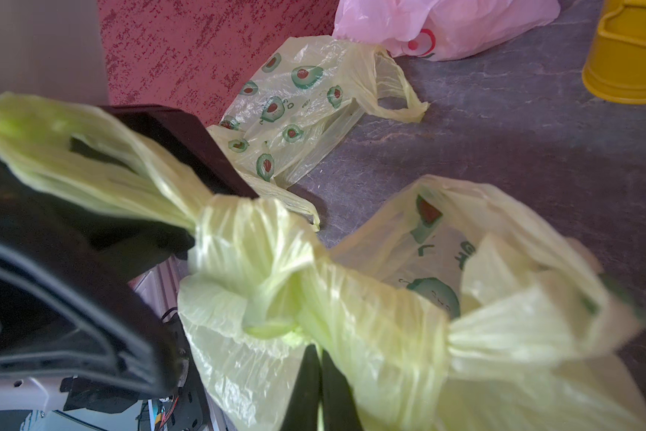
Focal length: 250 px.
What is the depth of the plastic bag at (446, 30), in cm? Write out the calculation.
Physical size ≈ 24.9 cm
Edge pixels: (333, 30), (527, 30)
Size in the image = 527 − 333 = 194 px
Distance from the camera = focal length × physical size ÷ size in the image = 250 × 24.9 ÷ 194 = 32.1 cm
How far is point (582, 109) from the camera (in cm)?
25.8
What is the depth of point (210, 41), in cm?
49.9
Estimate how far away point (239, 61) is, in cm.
54.3
